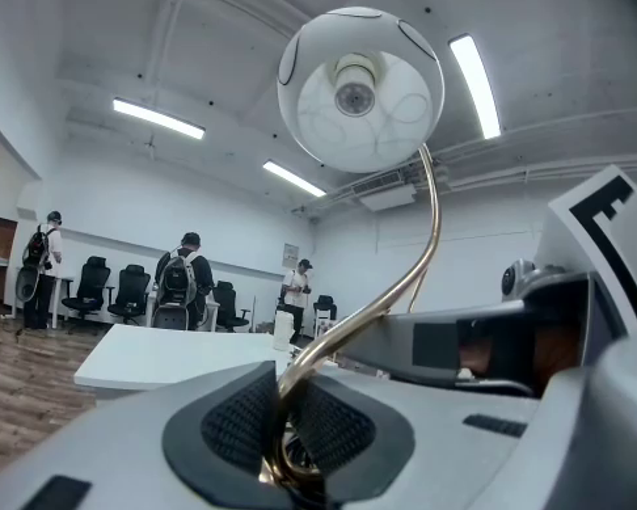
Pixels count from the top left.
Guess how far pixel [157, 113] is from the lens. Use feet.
About 5.0 ft from the camera.

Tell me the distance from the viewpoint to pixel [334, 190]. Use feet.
The depth is 11.4 ft.

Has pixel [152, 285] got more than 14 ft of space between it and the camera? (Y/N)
N.

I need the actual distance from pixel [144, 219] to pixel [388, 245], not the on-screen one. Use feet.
~14.0 ft

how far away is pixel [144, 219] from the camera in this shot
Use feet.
Roughly 8.1 ft from the viewpoint.

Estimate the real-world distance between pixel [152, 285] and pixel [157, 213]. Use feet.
It's about 4.1 ft.

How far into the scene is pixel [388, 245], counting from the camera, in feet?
About 12.0 ft from the camera.

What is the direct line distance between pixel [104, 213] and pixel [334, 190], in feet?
roughly 12.8 ft

